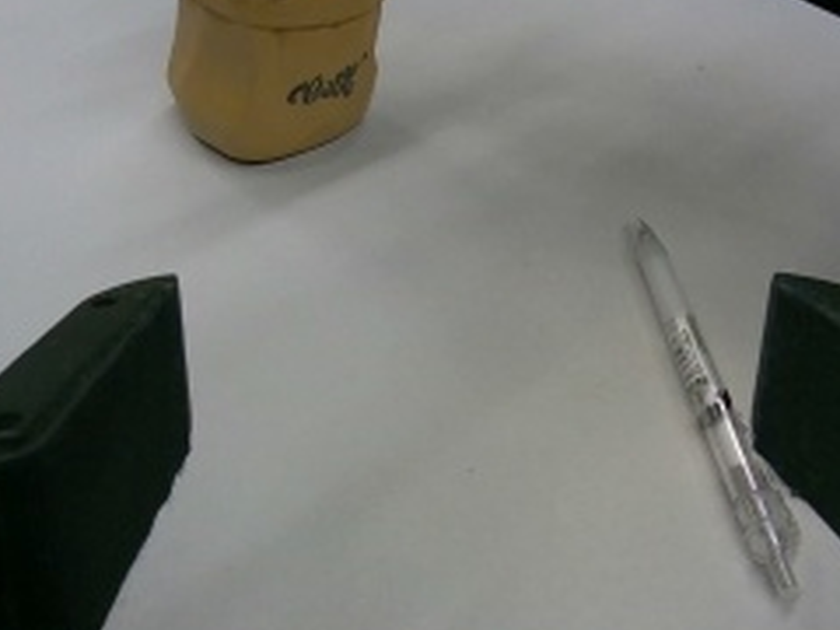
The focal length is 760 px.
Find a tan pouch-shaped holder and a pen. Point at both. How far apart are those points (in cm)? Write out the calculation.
Tan pouch-shaped holder: pixel (271, 71), depth ≈ 27.5 cm
Pen: pixel (754, 495), depth ≈ 22.5 cm
Gap across the image ≈ 20.6 cm
Depth gap = 27.5 − 22.5 = 5.0 cm
Distance = √(gap across the image² + depth gap²) = √(20.6² + 5.0²) = 21.2 cm
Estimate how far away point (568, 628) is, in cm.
19.6
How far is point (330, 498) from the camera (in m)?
0.211
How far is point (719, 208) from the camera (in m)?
0.337
